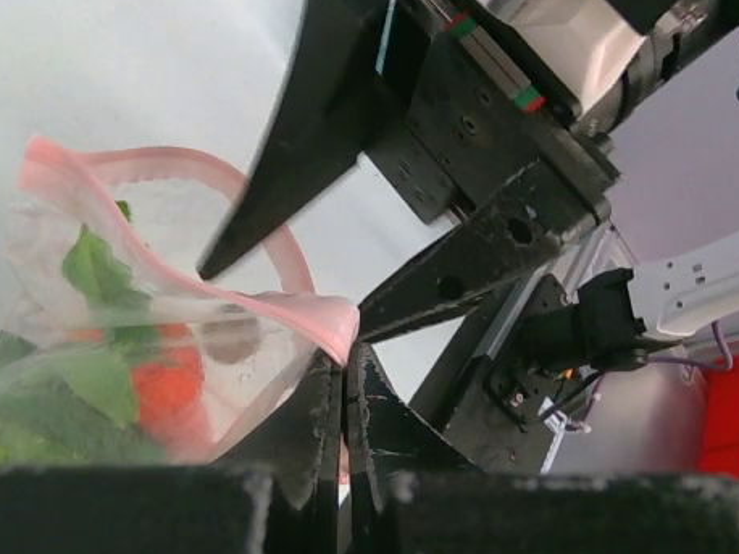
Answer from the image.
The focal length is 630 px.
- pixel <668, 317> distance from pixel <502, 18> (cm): 45
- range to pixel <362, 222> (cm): 57
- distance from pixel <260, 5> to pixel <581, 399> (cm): 52
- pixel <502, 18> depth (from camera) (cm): 15
